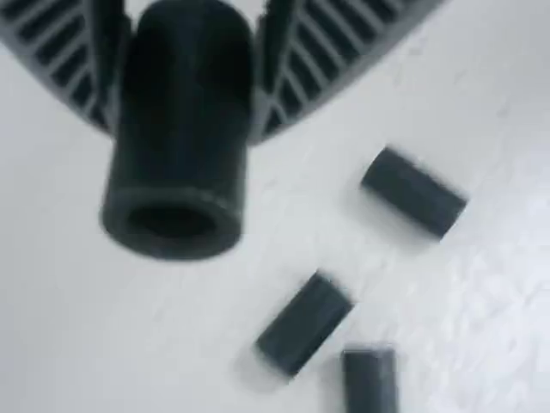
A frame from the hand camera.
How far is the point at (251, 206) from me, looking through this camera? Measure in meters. Approximately 0.281 m.
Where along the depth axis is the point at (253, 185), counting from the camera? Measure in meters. 0.281 m, roughly.
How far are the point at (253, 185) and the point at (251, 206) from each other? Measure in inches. About 0.6 in apart.
